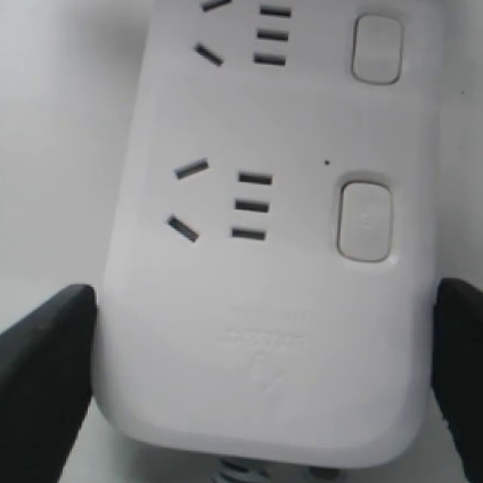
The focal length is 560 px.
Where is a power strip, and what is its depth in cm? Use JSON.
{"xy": [267, 297], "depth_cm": 11.6}
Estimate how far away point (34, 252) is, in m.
0.148
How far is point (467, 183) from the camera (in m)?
0.154
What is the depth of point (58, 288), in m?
0.146
